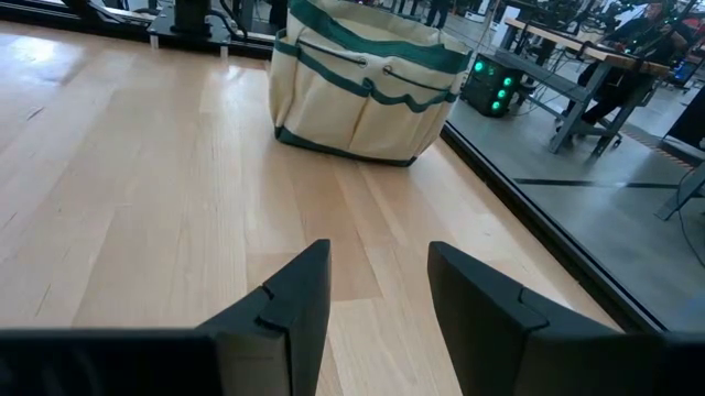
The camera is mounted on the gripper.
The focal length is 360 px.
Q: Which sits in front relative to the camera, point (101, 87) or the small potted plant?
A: small potted plant not found
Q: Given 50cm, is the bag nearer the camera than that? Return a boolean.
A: true
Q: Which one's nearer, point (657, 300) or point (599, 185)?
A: point (657, 300)
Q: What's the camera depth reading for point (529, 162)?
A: 270cm
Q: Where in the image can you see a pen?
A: no pen in view
